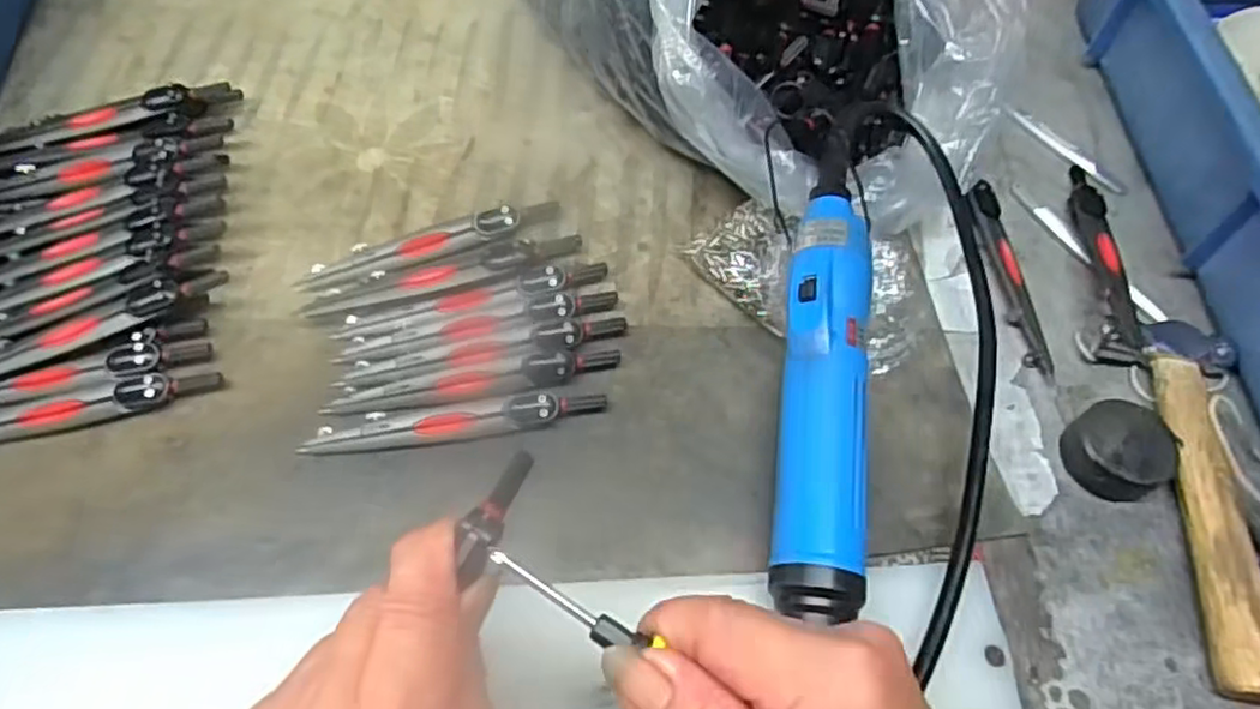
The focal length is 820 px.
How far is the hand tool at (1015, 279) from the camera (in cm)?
39.9
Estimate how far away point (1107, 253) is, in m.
0.386
